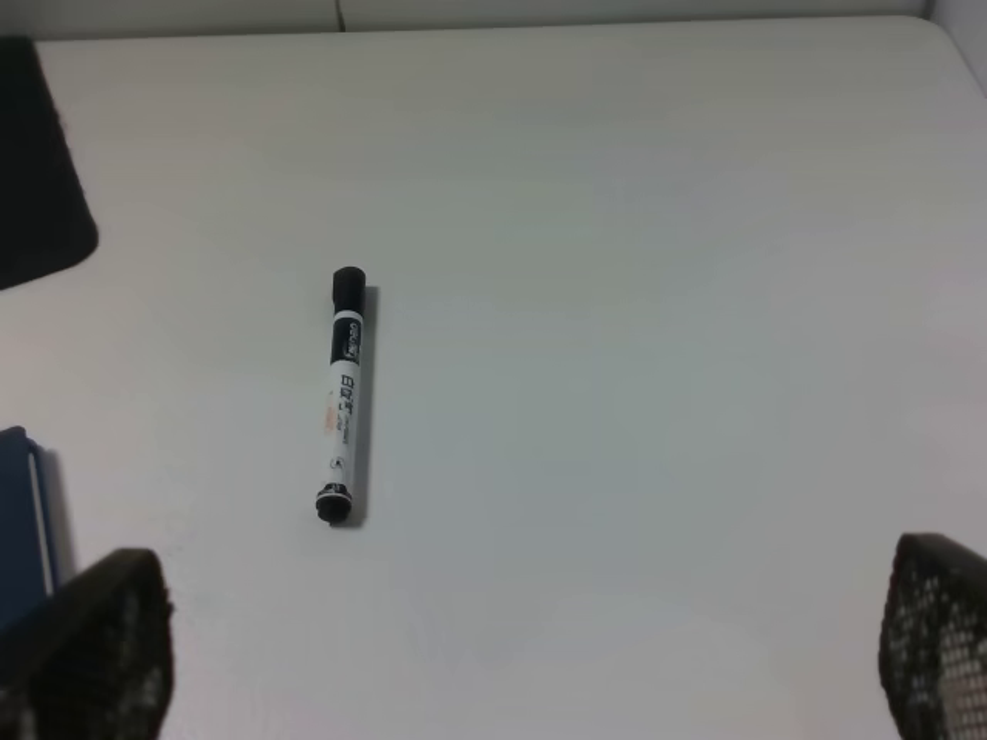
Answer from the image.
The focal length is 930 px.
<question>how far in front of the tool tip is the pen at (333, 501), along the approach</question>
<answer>9.7 inches</answer>
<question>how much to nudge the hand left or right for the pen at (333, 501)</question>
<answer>2.8 inches to the left</answer>
